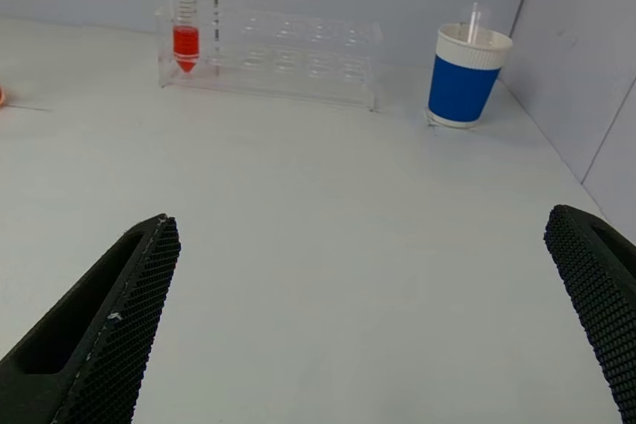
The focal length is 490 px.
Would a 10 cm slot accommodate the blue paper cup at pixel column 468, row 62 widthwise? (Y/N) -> Y
